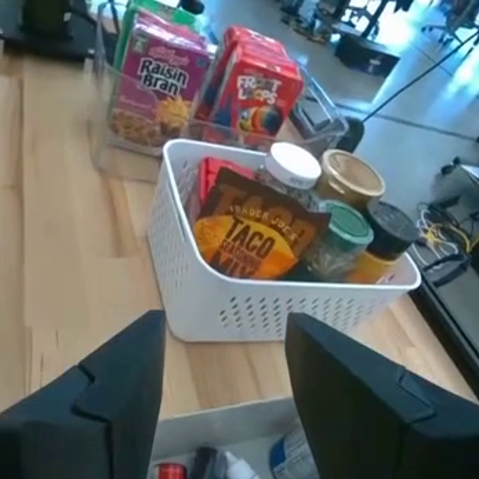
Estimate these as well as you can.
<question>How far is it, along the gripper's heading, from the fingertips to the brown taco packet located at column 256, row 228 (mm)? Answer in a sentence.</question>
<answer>Measured along the approach axis, the fingertips are short of the brown taco packet located at column 256, row 228 by 197 mm.</answer>
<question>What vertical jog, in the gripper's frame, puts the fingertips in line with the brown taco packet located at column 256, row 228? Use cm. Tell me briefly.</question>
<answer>The gripper should go 4 cm down.</answer>
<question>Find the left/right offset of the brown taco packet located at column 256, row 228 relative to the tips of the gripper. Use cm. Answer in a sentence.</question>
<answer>The TCP must translate sideways to align with the brown taco packet located at column 256, row 228, by 3 cm to the right.</answer>
